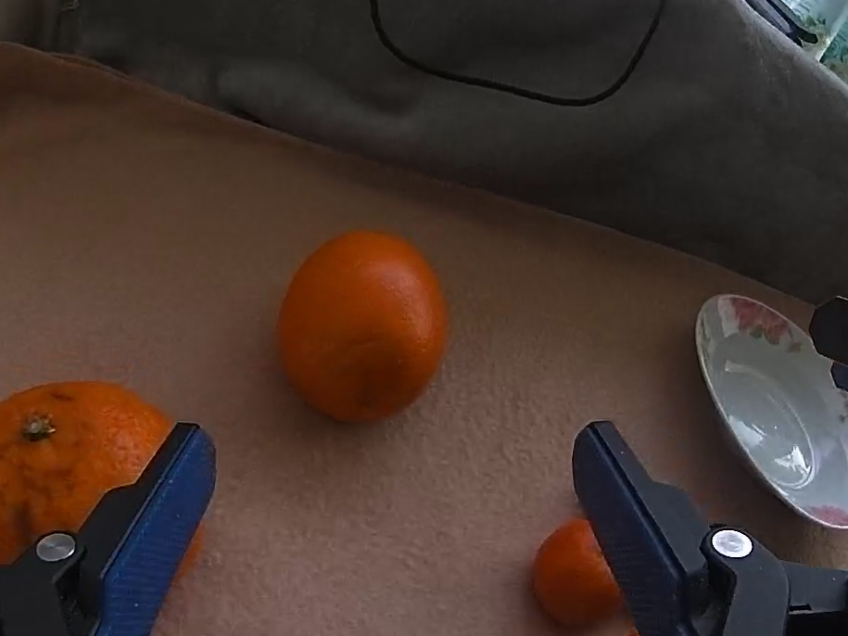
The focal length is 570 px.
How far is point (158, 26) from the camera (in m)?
0.291
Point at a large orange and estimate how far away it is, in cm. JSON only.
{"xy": [55, 446], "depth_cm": 12.0}
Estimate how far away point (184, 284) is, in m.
0.236
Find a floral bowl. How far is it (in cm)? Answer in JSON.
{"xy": [802, 433], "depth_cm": 29.7}
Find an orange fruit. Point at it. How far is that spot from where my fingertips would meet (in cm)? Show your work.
Where the fingertips would meet: pixel (396, 426), depth ~ 13.1 cm
Orange fruit: pixel (363, 320), depth ~ 19.1 cm
Ahead = object depth - fingertip depth = 19.1 - 13.1 = 6.0 cm
Right of the fingertips ~ -1.1 cm
Down from the fingertips ~ -2.0 cm
Straight-line distance = sqrt(ahead**2 + right**2 + down**2) = sqrt(6.0**2 + (-1.1)**2 + (-2.0)**2) = 6.4 cm
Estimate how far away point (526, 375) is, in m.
0.266
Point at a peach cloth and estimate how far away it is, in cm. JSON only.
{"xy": [111, 228], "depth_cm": 24.3}
